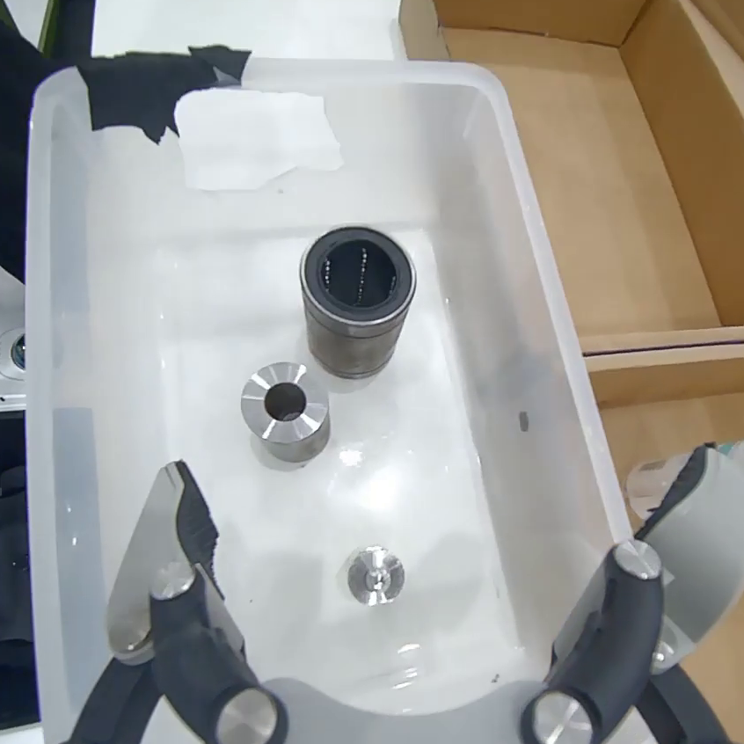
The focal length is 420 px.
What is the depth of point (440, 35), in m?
0.237
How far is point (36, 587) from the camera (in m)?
0.116
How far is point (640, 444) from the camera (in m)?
0.270
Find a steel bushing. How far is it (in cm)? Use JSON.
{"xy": [357, 279], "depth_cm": 21.6}
